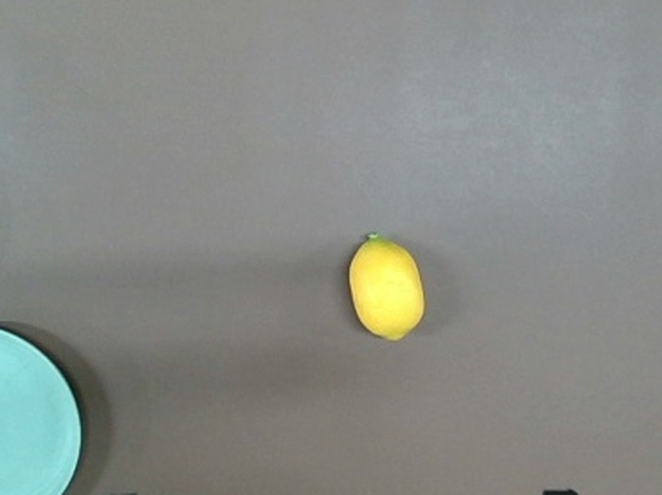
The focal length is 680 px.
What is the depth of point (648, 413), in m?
0.631
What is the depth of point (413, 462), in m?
0.638
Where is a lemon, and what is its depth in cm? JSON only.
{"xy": [387, 286], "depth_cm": 56.4}
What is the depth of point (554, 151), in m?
0.604
